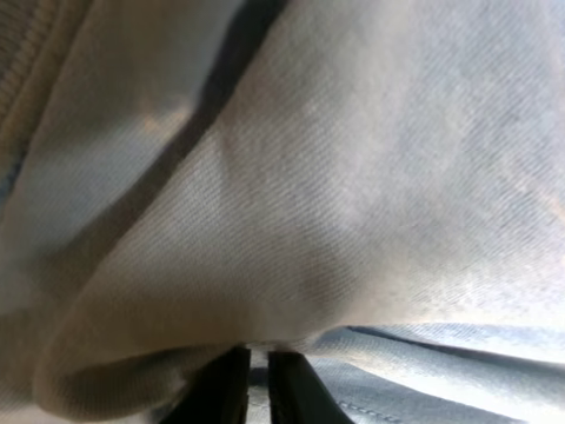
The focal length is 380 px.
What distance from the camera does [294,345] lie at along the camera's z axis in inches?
3.53

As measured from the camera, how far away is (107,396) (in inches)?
3.30

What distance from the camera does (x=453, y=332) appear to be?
0.330ft

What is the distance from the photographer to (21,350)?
7.9 cm

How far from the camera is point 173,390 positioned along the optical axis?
86 millimetres

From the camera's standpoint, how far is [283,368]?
2.94 inches

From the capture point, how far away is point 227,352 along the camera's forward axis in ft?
0.257

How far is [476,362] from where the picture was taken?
10.7 centimetres

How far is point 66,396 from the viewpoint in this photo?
81 millimetres
